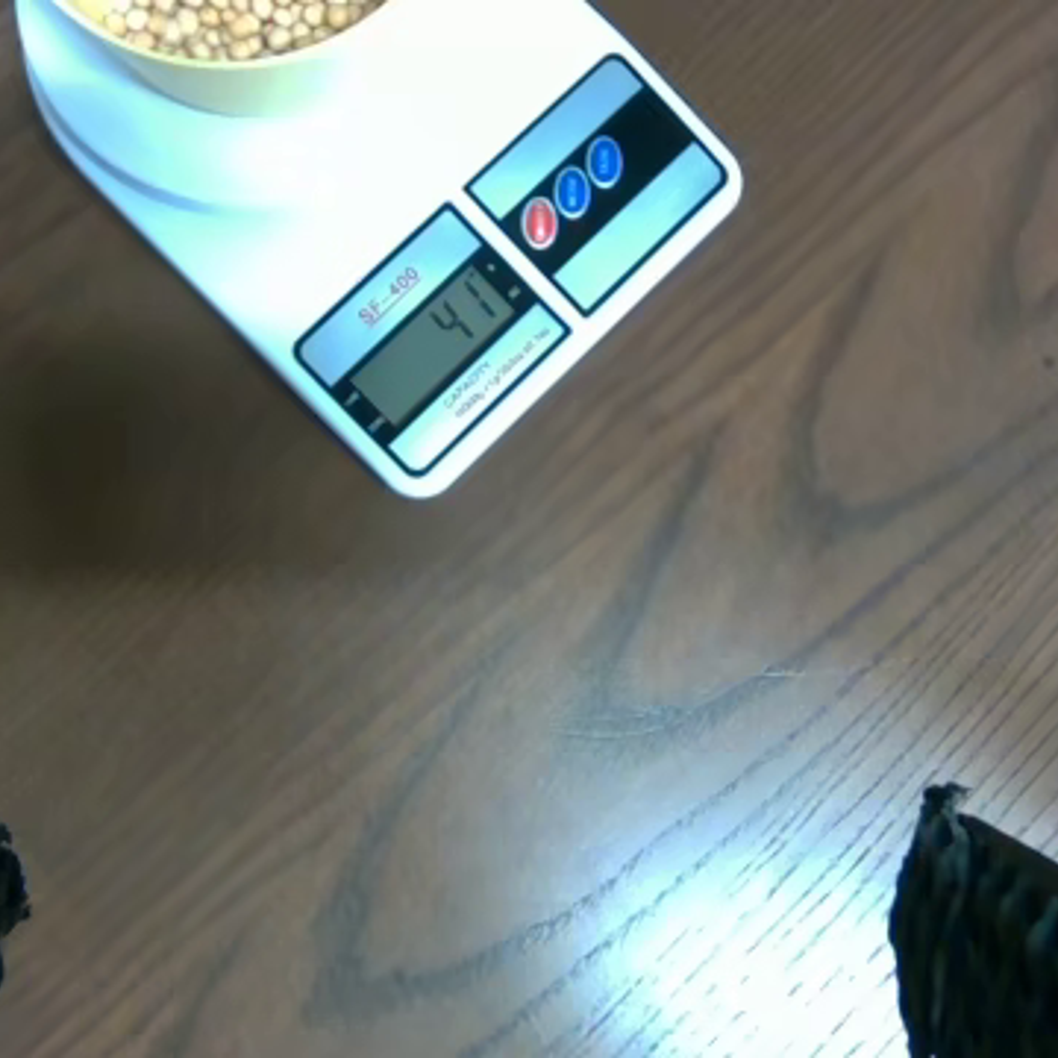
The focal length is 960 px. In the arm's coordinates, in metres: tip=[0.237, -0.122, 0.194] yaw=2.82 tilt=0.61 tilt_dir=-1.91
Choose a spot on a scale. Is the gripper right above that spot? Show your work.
Scale: pixel (433, 230)
Where the gripper would land: (449, 738)
Gap right in the picture: about -0.007 m
Gap up in the picture: about 0.154 m
Picture right, in the arm's axes = (cos(yaw), sin(yaw)) = (cos(2.82), sin(2.82)) = (-0.949, 0.316)
Picture up, in the arm's axes = (-sin(yaw), cos(yaw)) = (-0.316, -0.949)
Move = gap right * picture right + gap up * picture up = -0.007 * (-0.949, 0.316) + 0.154 * (-0.316, -0.949) = (-0.042, -0.148) m
Goal = tip + move = (0.237, -0.122) + (-0.042, -0.148) = (0.195, -0.270) m
Length of the move = sqrt((-0.042)^2 + (-0.148)^2) = 0.154 m
Lined up (within 0.02 m)? 0.154 >= 0.02, so no
